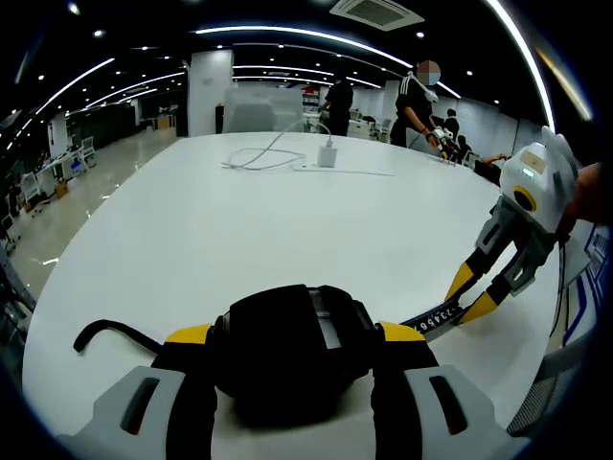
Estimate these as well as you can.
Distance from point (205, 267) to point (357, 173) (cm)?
about 44.3 cm
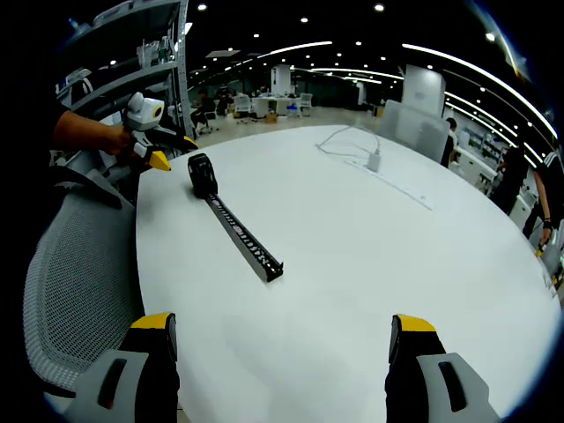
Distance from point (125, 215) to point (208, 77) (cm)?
about 559.0 cm
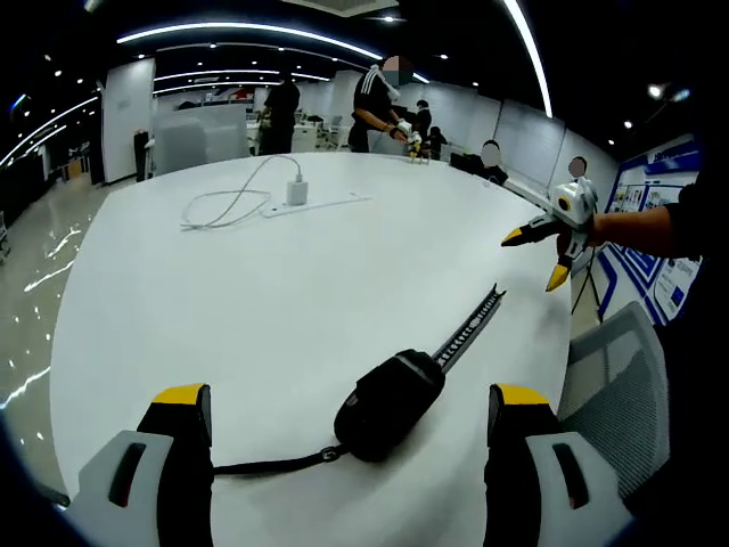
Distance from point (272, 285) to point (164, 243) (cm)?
about 25.4 cm
